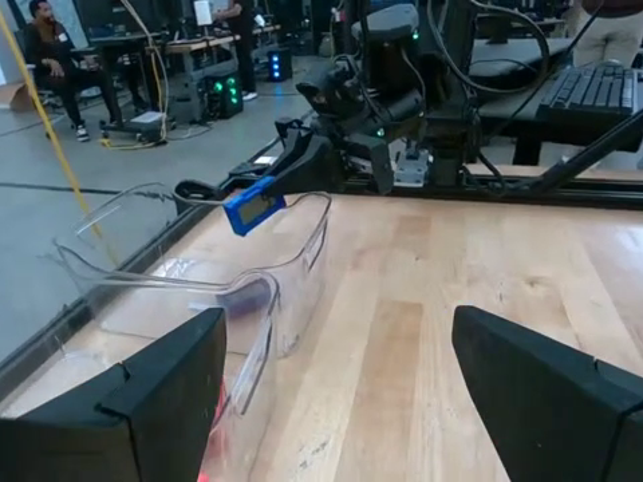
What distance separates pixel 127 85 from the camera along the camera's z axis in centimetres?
447.2

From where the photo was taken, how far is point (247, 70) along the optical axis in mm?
5255

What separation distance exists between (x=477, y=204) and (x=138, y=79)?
4.648 metres

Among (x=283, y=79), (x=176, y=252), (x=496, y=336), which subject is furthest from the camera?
(x=283, y=79)

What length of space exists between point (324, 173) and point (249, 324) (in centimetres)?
17.4

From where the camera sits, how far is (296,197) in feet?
2.418

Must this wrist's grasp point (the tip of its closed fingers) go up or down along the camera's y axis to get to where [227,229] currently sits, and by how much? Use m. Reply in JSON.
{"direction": "up", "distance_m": 0.037}

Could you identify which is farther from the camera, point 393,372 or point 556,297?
point 556,297

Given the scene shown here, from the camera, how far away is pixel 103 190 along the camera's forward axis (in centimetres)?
311.3

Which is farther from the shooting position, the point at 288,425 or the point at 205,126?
the point at 205,126

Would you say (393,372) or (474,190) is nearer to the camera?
(393,372)

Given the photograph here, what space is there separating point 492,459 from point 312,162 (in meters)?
0.292

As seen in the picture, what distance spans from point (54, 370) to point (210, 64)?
5.008 metres

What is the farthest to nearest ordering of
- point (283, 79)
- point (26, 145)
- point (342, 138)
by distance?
point (283, 79), point (26, 145), point (342, 138)

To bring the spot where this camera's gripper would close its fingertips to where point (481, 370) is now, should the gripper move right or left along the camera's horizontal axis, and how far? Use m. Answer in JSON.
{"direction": "right", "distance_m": 0.030}

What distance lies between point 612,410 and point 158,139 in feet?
15.303

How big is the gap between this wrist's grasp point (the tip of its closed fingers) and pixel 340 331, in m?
0.334

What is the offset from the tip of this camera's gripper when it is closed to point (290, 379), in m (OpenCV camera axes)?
(-0.032, 0.102, 0.271)

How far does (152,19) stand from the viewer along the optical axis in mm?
4196

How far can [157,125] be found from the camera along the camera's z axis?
4.255m

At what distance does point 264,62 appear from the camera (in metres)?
5.662

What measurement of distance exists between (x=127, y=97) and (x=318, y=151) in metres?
5.042

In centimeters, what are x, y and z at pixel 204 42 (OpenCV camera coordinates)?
(-123.8, -209.4, 451.4)

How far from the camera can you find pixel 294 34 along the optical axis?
5.616 meters

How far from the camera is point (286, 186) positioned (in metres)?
0.435

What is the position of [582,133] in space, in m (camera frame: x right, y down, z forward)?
(0.472, -0.196, 0.811)

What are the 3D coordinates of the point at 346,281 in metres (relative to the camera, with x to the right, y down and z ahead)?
(0.028, 0.048, 0.513)
